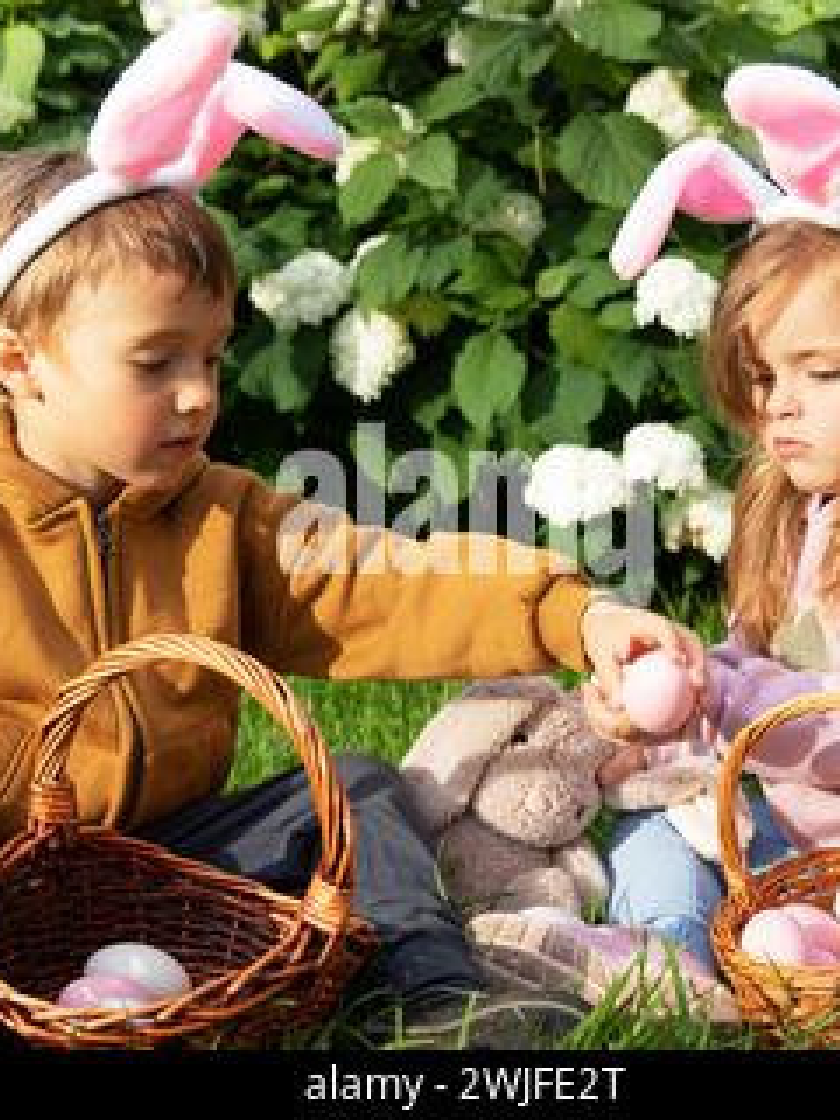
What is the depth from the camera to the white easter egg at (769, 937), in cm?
304.9
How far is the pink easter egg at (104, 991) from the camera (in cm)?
291.6
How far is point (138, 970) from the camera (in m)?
2.98
